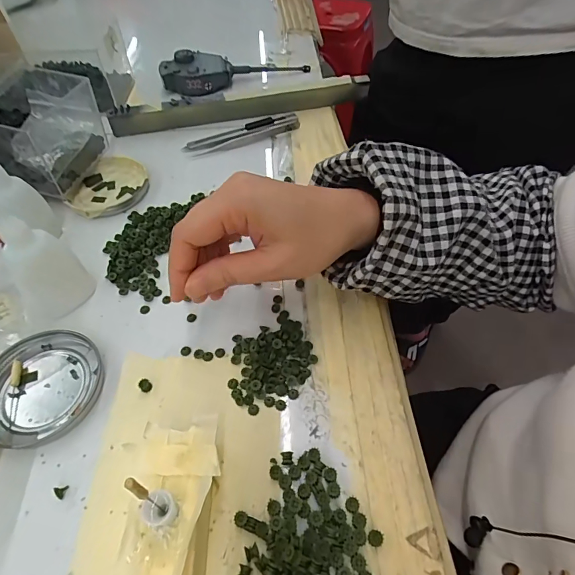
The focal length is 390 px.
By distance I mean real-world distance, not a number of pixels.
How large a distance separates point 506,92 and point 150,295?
496mm

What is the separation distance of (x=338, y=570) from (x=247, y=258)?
174 mm

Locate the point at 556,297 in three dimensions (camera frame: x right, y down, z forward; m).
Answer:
(0.230, 0.008, 0.336)

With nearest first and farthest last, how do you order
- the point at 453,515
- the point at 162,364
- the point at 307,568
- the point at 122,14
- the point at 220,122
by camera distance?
the point at 307,568 < the point at 162,364 < the point at 453,515 < the point at 220,122 < the point at 122,14

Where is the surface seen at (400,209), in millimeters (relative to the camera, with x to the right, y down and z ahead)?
(66, -46, 230)

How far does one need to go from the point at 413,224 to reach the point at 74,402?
24.7 centimetres

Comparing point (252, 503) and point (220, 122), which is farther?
point (220, 122)

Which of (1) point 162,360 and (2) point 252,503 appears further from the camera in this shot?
(1) point 162,360

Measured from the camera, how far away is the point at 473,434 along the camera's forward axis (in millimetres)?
344

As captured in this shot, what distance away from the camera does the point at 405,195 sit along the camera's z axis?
235 mm

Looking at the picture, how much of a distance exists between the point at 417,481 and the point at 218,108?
0.408 metres

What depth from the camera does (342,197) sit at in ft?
0.795

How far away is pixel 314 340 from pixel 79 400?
163 mm

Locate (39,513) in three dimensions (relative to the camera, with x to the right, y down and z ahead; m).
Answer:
(-0.140, 0.128, 0.222)

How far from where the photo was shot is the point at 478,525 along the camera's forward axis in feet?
0.888

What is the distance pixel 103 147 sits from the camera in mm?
405

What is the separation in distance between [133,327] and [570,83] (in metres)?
0.554

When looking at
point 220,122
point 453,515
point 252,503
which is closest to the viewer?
point 252,503

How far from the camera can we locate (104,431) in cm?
25.0

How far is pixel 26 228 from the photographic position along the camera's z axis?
0.259 metres

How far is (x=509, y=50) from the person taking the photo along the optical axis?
0.453 meters

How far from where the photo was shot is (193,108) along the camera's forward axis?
43.6 cm

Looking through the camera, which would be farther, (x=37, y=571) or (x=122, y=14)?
(x=122, y=14)
